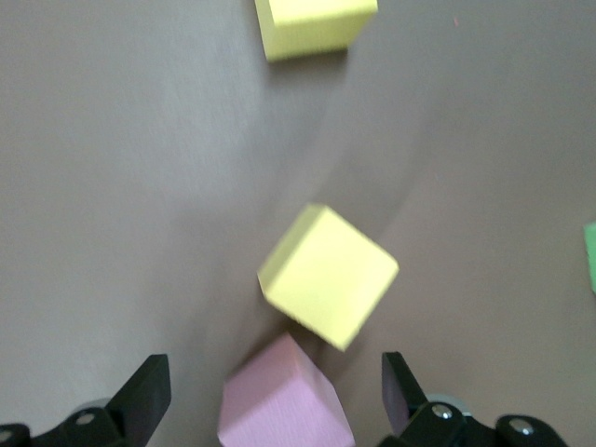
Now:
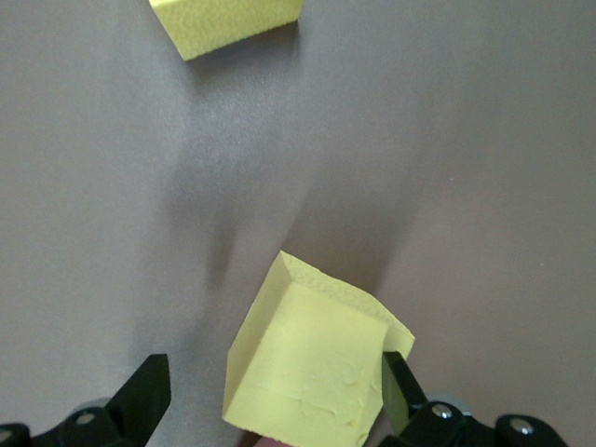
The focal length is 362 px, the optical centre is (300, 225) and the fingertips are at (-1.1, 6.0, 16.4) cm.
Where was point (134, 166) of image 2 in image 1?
[216, 124]
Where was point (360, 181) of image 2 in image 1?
[373, 165]
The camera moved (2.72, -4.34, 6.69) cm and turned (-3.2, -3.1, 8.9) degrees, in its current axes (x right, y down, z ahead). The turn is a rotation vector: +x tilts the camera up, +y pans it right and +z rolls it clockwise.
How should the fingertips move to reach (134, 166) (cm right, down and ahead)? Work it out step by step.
In image 1: (216, 124)
Lens distortion: small
With the camera's turn undone = (216, 124) rotated by (3.2, 3.1, -8.9) degrees = (219, 116)
Disparity in x = 219 - 134 = 85 px
Pixels from centre = 219 - 300 = -81 px
Depth = (focal length * move right - pixels from centre * move ahead) / disparity = (362 * 2.72 - (-81) * 6.69) / 85 = (984.64 - (-541.89)) / 85 = 1526.53 / 85 = 18.0 cm
Right of the camera = (x - centre x) * depth / focal length = (134 - 300) * 18.0 / 362 = -8.3 cm
Down from the camera = (y - centre y) * depth / focal length = (166 - 225) * 18.0 / 362 = -2.9 cm
Offset = (right, down, depth) - fingertips = (-8.3, -2.9, 18.0) - (-1.1, 6.0, 16.4) = (-7.2, -8.9, 1.6) cm
If I closed now, would that point be between the fingertips? no
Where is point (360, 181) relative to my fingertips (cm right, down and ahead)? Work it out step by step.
In image 1: (373, 165)
Lens distortion: small
With the camera's turn undone = (373, 165) rotated by (3.2, 3.1, -8.9) degrees = (382, 131)
Disparity in y = 131 - 181 = -50 px
Pixels from centre = 131 - 225 = -94 px
Depth = (focal length * move down - pixels from centre * move ahead) / disparity = (362 * (-4.34) - (-94) * 6.69) / (-50) = (-1571.08 - (-628.86)) / (-50) = -942.22 / (-50) = 18.8 cm
Right of the camera = (x - centre x) * depth / focal length = (360 - 300) * 18.8 / 362 = 3.1 cm
Down from the camera = (y - centre y) * depth / focal length = (181 - 225) * 18.8 / 362 = -2.3 cm
Offset = (right, down, depth) - fingertips = (3.1, -2.3, 18.8) - (-1.1, 6.0, 16.4) = (4.2, -8.3, 2.4) cm
If I closed now, would that point be between the fingertips? no
